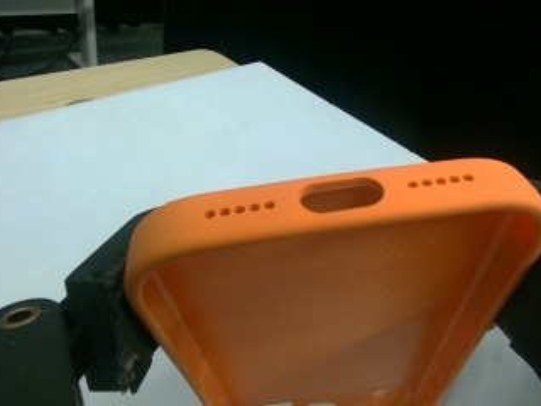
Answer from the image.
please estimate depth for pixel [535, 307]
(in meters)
0.072
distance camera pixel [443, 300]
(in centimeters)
9.0
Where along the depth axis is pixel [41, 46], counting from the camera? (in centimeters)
178.8
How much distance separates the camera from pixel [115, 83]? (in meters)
0.439
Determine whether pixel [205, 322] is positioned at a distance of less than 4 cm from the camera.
No
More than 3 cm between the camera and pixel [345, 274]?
Yes
